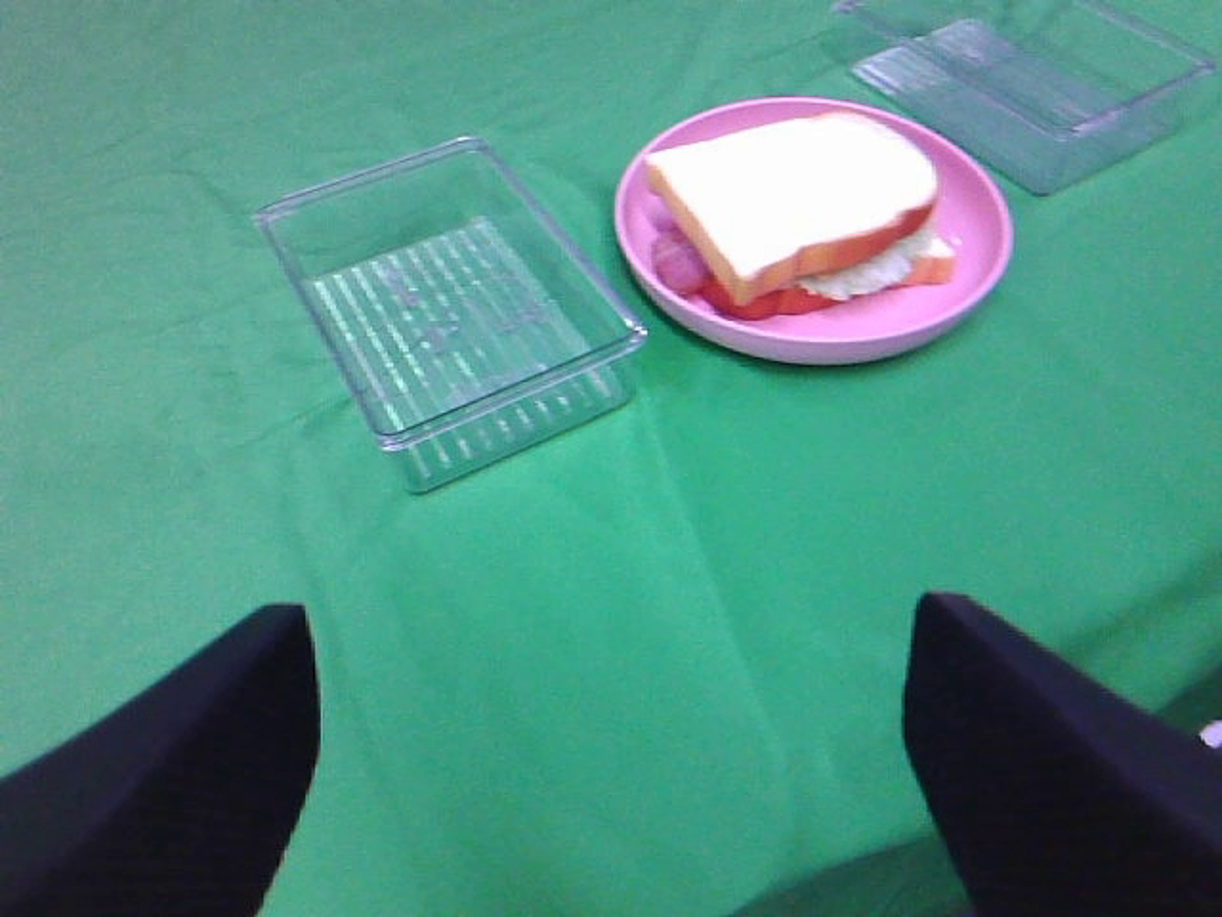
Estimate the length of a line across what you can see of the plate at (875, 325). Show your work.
Actual size ~ 20.8 cm
Edges: (617, 231), (1011, 231)
Size in pixels = 1011 - 617 = 394 px
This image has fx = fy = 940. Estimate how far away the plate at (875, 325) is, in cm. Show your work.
Distance from the camera = focal length * actual size / size in pixels = 940 * 20.8 / 394 = 49.6 cm
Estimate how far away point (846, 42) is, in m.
0.657
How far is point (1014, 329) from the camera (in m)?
0.498
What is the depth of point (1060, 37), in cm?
66.3
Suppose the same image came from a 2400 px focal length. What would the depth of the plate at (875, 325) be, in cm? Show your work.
Distance from the camera = focal length * actual size / size in pixels = 2400 * 20.8 / 394 = 126.7 cm
